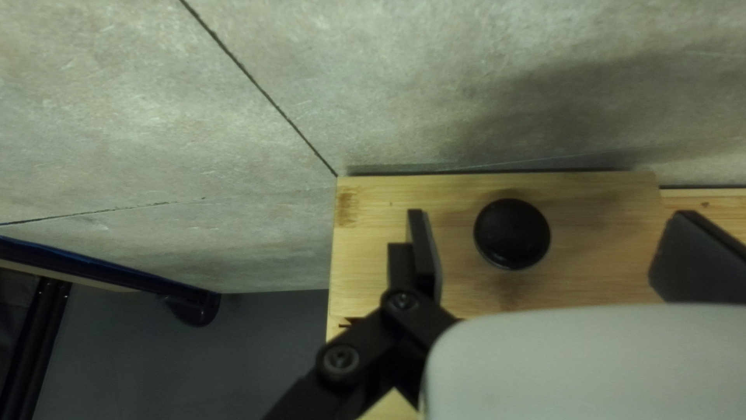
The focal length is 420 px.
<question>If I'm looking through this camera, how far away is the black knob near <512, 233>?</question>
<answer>7.5 inches</answer>
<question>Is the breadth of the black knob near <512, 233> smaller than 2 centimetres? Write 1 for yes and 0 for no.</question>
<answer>0</answer>
